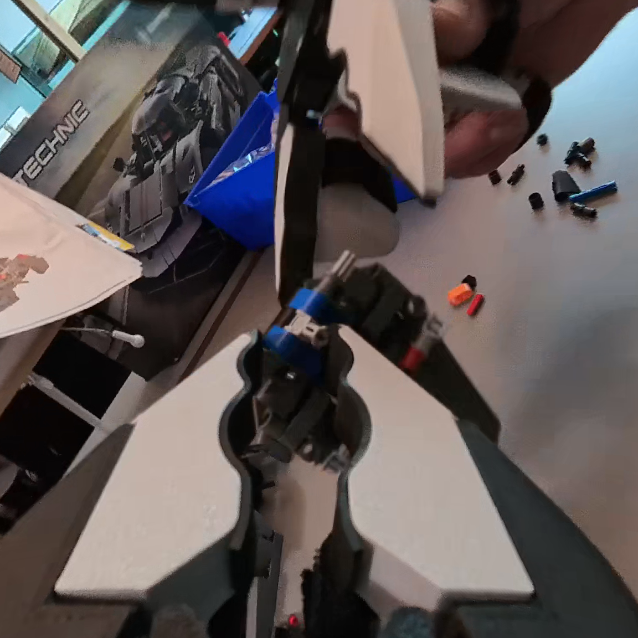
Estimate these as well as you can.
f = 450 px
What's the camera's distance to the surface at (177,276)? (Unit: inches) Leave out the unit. 21.6
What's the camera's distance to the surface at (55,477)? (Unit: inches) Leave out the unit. 41.7
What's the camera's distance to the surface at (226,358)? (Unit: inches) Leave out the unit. 4.5
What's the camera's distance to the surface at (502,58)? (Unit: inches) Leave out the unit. 6.6
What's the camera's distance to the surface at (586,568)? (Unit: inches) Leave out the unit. 2.5
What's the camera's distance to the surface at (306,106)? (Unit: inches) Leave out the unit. 8.4
